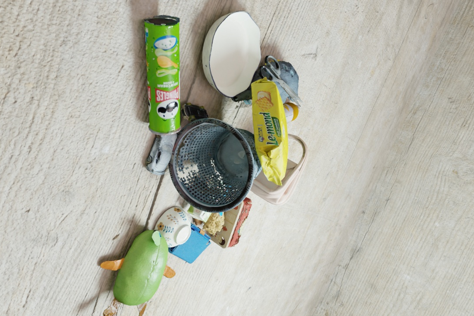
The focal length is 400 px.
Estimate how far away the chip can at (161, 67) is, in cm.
83.3
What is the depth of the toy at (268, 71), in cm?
116.8
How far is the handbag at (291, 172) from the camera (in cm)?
123.6
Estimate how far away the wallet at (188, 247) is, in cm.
119.5
